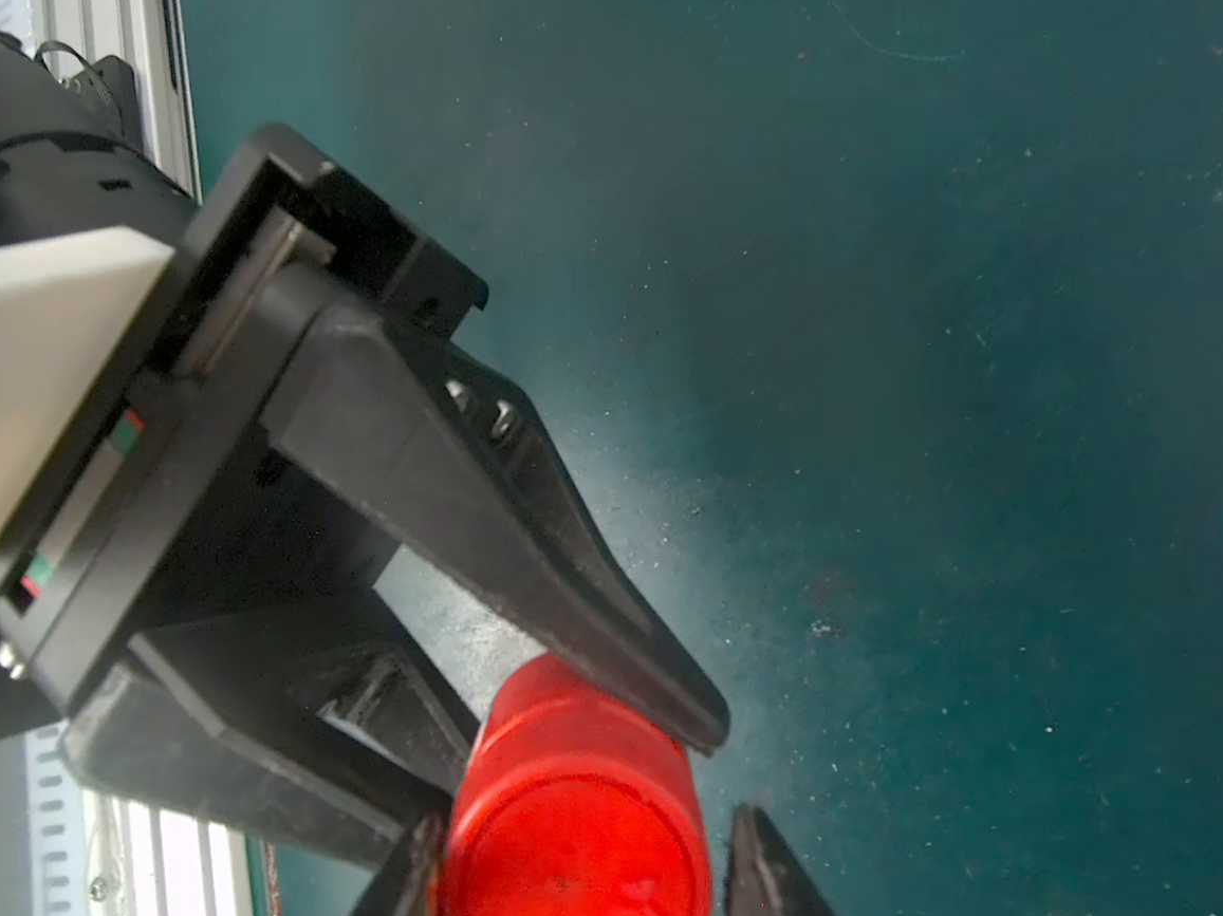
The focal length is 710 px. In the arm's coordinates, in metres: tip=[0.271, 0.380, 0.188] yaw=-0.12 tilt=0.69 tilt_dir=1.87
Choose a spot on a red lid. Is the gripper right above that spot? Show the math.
Red lid: pixel (575, 898)
Where the gripper would land: (574, 853)
Offset right in the picture: about 0.005 m
Offset up in the picture: about 0.000 m
Picture right, in the arm's axes = (cos(yaw), sin(yaw)) = (cos(-0.12), sin(-0.12)) = (0.993, -0.120)
Picture up, in the arm's axes = (-sin(yaw), cos(yaw)) = (0.120, 0.993)
Move = offset right * picture right + offset up * picture up = 0.005 * (0.993, -0.120) + 0.000 * (0.120, 0.993) = (0.005, -0.001) m
New position = tip + move = (0.271, 0.380) + (0.005, -0.001) = (0.276, 0.379) m
Distance to move = sqrt(0.005^2 + (-0.001)^2) = 0.005 m
Lined up (within 0.02 m)? 0.005 < 0.02, so yes
